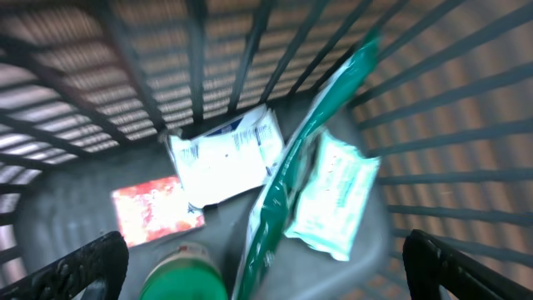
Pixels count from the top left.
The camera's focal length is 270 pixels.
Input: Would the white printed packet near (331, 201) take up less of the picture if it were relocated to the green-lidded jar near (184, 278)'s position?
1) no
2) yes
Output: 1)
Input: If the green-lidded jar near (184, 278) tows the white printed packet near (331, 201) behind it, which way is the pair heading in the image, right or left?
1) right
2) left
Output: 2)
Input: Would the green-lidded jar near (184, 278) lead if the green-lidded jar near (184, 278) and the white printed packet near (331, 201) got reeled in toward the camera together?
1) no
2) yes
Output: 2)
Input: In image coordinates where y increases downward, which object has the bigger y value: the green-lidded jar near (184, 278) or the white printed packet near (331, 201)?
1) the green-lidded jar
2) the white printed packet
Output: 1)
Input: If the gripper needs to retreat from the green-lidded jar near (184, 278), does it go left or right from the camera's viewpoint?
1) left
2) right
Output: 2)
